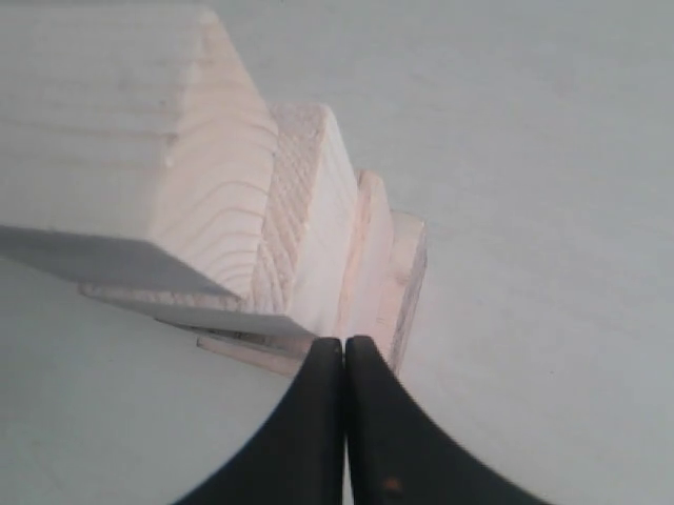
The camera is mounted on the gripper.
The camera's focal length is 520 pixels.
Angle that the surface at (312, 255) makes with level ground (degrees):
89
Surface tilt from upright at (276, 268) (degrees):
85
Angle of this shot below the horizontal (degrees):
71
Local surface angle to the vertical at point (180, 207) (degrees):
3
